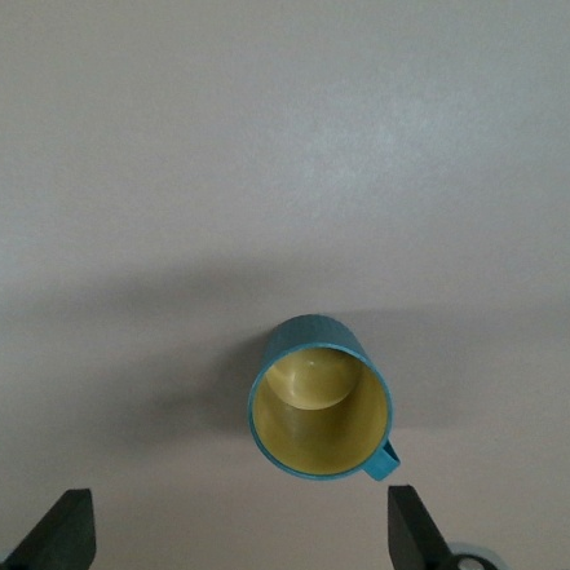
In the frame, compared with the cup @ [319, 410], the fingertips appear lower.
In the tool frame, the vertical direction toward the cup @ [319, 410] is down.
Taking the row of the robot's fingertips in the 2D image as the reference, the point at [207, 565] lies below it.
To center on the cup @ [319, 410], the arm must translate right.
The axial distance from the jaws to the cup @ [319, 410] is 216 mm.
